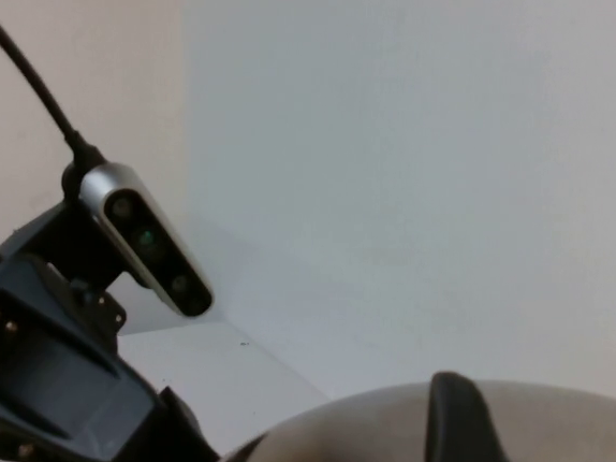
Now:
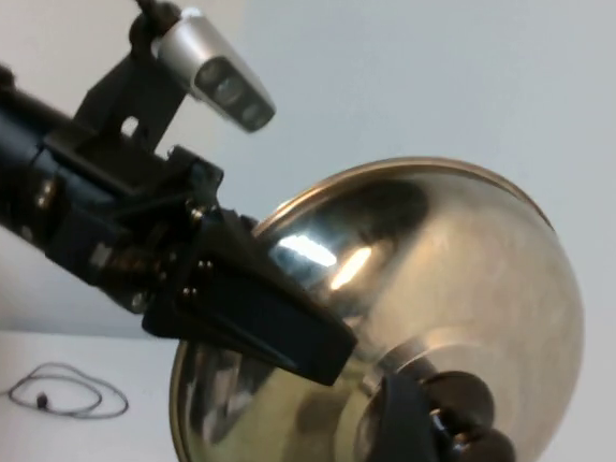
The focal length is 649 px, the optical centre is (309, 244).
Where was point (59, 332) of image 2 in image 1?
hidden
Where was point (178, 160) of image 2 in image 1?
moved
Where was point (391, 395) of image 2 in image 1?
on the gripper
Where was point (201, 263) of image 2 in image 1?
moved
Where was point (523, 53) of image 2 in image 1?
out of view
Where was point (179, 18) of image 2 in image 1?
moved
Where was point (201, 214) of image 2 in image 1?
moved
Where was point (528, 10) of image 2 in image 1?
out of view
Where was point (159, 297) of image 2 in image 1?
moved
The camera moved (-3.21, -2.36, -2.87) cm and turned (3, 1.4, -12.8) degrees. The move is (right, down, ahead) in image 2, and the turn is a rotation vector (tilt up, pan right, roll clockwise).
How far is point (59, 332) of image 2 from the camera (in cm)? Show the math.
In image 1: hidden, so can't triangulate
Depth ≈ 111.5 cm
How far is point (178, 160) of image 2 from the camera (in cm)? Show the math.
In image 1: it moved, so can't triangulate
Depth ≈ 24.7 cm
